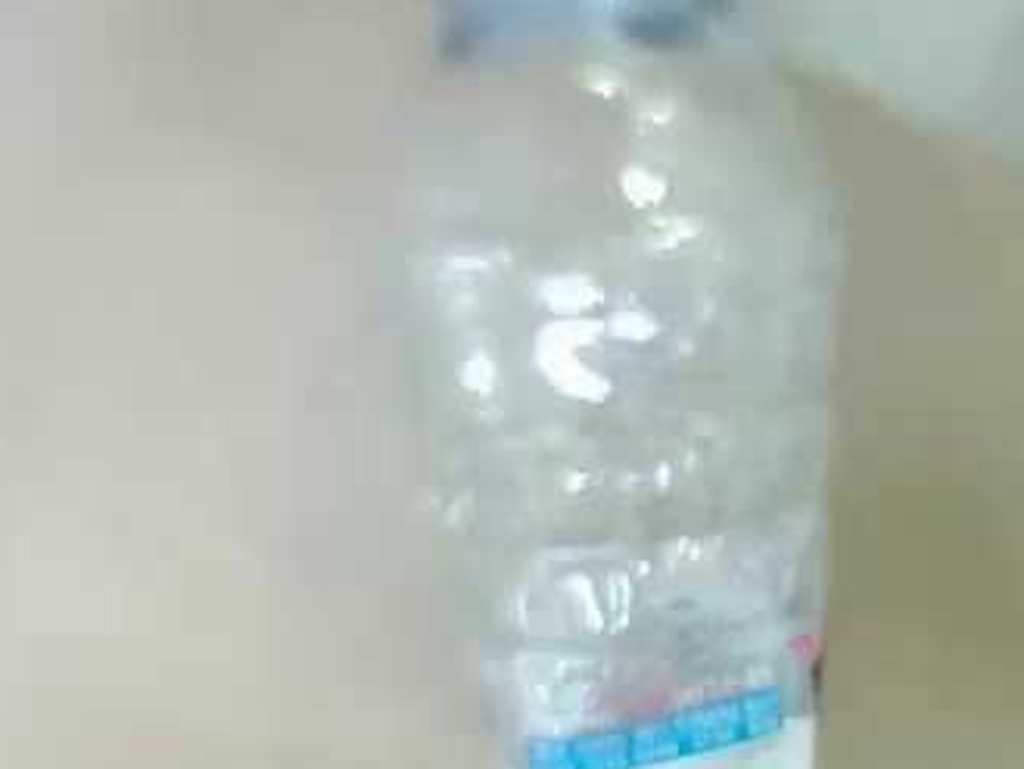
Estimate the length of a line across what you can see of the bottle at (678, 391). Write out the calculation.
True span ≈ 3.8 cm
Edge pixels: (427, 407), (827, 383)
Span in the image = √((827 - 427)² + (407 - 383)²) = 401 px
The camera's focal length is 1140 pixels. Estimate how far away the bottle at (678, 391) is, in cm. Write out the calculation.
Depth = focal length × true span / span in the image = 1140 × 3.8 / 401 = 10.8 cm
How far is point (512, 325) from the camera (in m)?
0.10
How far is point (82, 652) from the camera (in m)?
0.23
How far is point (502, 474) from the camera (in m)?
0.10
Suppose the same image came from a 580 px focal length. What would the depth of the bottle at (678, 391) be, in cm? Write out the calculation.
Depth = focal length × true span / span in the image = 580 × 3.8 / 401 = 5.5 cm
